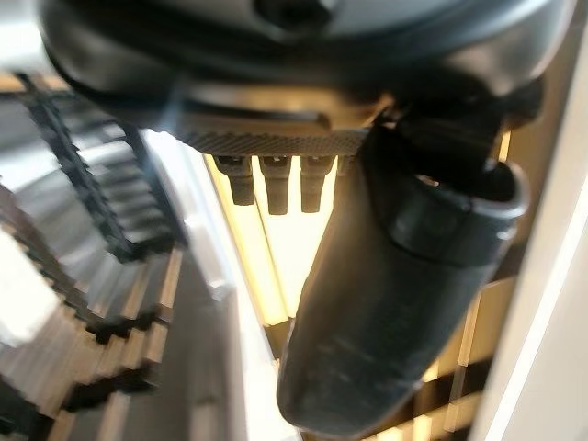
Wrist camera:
<question>Tell me the distance from the viewpoint to the point at column 171, row 22. (in meters)</question>
<answer>0.041</answer>
<question>Give the 3D distance separating the point at column 375, row 384 and the point at column 442, row 330. (in meters)</question>
<answer>0.024</answer>
<question>Of the point at column 39, row 63 and the point at column 320, row 301, which has the smaller depth?</question>
<answer>point at column 320, row 301</answer>
<question>Estimate depth: the point at column 442, row 330. (in meters)</question>
<answer>0.058</answer>
